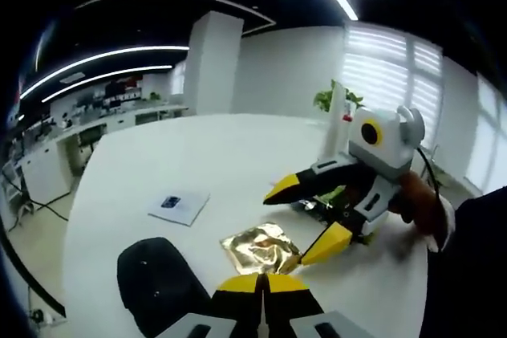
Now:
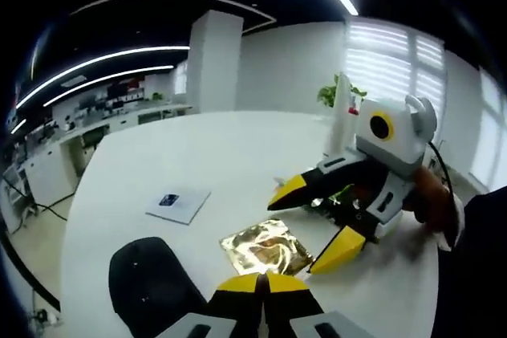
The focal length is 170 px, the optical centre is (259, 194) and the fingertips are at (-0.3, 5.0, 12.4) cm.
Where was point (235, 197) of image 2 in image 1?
[233, 199]
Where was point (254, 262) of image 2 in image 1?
[252, 261]
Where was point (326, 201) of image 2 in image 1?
[319, 205]
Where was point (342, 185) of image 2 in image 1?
[334, 185]
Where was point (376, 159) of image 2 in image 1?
[365, 163]
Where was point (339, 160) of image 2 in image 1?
[332, 162]
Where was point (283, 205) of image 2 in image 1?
[278, 200]
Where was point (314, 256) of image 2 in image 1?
[305, 250]
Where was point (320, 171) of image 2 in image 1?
[313, 171]
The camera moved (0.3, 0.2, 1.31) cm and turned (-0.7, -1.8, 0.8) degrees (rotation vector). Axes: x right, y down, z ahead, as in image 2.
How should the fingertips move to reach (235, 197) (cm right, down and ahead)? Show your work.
Match in image 1: (233, 199)
Lens distortion: small
With the camera's turn undone = (233, 199) rotated by (0.7, 1.8, -0.8) degrees = (239, 197)
Shift in x = 239 - 235 = 4 px, too small to triangulate
Estimated depth ~ 20.7 cm
Right of the camera = (x - centre x) * depth / focal length = (235 - 259) * 20.7 / 170 = -2.9 cm
Down from the camera = (y - centre y) * depth / focal length = (197 - 194) * 20.7 / 170 = 0.4 cm
Offset = (right, down, depth) - fingertips = (-2.9, 0.4, 20.7) - (-0.3, 5.0, 12.4) = (-2.6, -4.6, 8.3) cm
Would the fingertips close on that exact spot? no
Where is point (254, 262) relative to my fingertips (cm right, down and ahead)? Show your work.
Match in image 1: (252, 261)
Lens distortion: small
With the camera's turn undone = (252, 261) rotated by (0.7, 1.8, -0.8) degrees = (258, 259)
Shift in x = 258 - 254 = 4 px, too small to triangulate
Estimated depth ~ 13.0 cm
Right of the camera ~ -0.4 cm
Down from the camera ~ 5.5 cm
Offset = (right, down, depth) - fingertips = (-0.4, 5.5, 13.0) - (-0.3, 5.0, 12.4) = (-0.1, 0.5, 0.6) cm
Would the fingertips close on that exact spot? maybe
